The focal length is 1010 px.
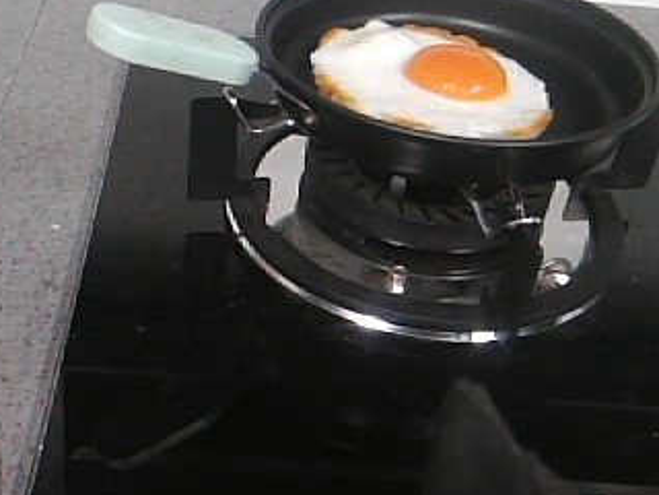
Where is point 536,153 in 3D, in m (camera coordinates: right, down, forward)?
(0.072, -0.033, 0.366)

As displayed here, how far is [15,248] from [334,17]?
18.2cm

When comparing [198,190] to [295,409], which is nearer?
[295,409]

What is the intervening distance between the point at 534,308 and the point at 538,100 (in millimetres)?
87

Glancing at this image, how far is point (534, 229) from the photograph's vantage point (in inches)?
14.35

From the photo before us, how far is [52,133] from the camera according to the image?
1.646ft

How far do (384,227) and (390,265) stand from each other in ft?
0.053

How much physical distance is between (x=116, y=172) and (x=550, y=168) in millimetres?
206

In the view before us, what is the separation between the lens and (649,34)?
684mm

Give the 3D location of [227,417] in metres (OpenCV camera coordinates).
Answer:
(-0.037, 0.061, 0.362)

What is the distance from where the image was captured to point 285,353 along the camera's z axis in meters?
0.392

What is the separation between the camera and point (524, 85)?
438 millimetres

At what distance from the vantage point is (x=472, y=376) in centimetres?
39.4

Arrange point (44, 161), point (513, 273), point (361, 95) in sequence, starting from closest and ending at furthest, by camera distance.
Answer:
point (513, 273), point (361, 95), point (44, 161)

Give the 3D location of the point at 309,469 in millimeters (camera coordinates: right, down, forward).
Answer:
(-7, 76, 348)

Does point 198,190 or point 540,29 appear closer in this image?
point 198,190

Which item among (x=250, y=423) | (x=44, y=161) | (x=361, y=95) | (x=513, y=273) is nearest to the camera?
(x=250, y=423)

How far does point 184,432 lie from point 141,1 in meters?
0.366

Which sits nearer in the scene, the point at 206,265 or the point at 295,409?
the point at 295,409

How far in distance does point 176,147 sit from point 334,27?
0.318 feet

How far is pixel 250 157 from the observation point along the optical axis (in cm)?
43.2

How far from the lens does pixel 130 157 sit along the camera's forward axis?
486mm

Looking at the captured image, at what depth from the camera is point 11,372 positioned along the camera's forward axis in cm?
36.8
